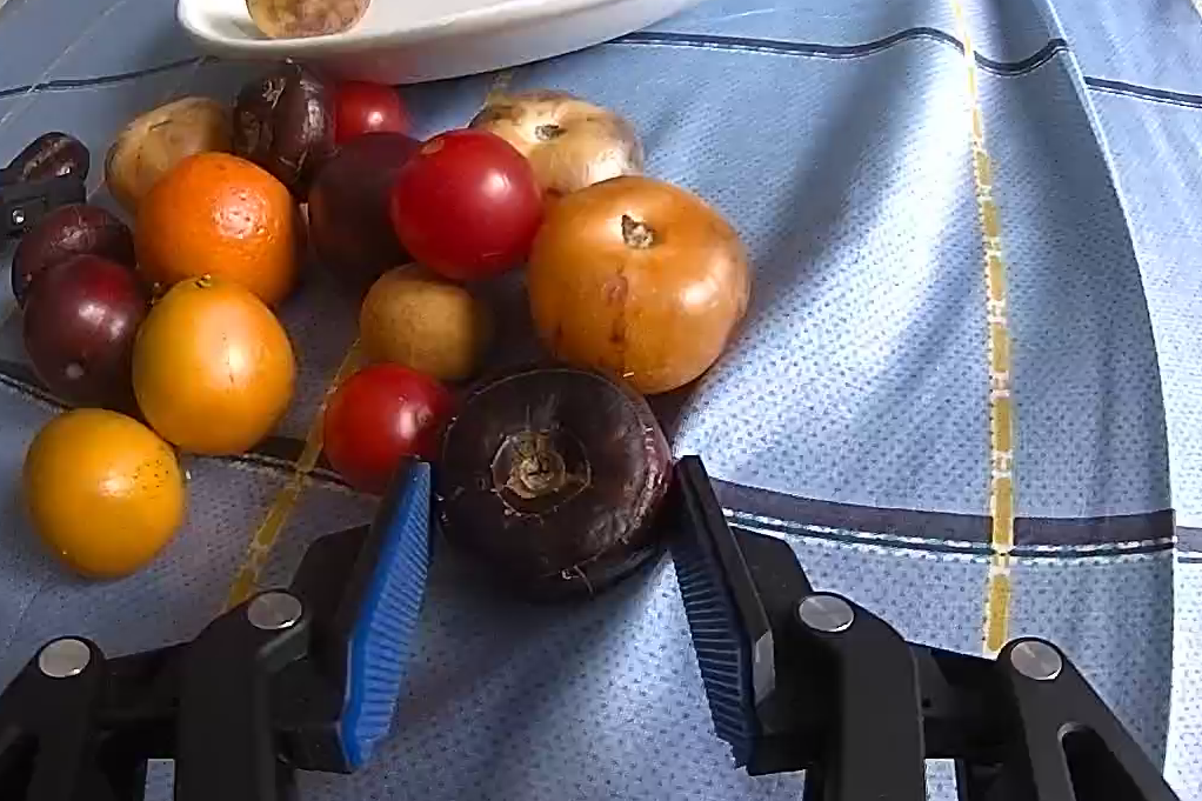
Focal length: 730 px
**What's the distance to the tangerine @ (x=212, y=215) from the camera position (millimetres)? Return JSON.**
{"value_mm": 158}

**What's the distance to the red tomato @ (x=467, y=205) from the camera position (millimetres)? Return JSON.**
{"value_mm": 138}

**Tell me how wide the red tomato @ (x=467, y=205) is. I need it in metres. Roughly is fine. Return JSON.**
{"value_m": 0.03}

